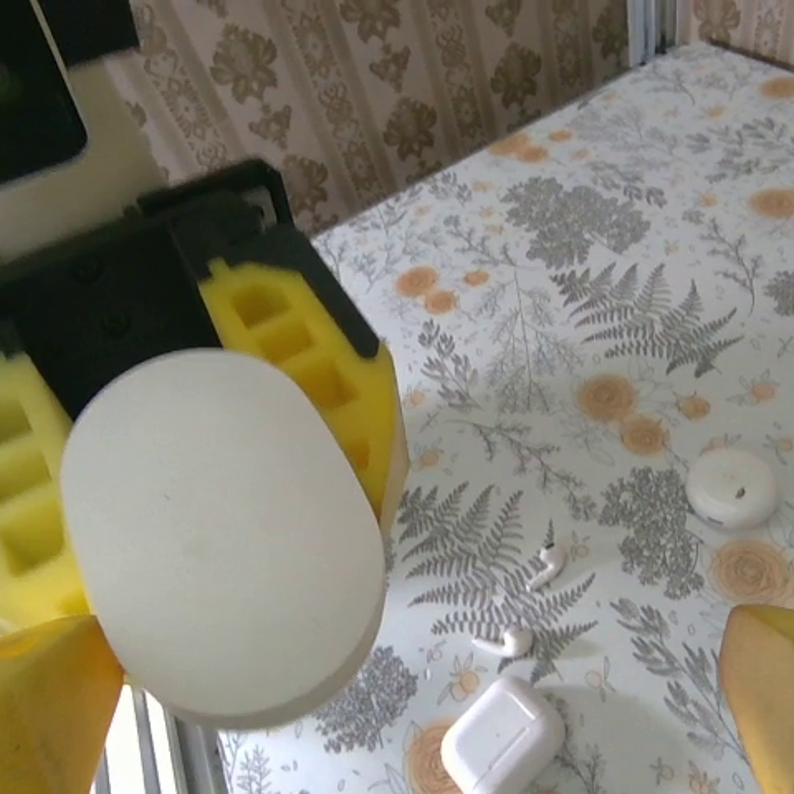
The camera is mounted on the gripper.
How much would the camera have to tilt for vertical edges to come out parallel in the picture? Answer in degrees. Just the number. 47
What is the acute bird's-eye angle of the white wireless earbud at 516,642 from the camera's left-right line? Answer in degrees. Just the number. 2
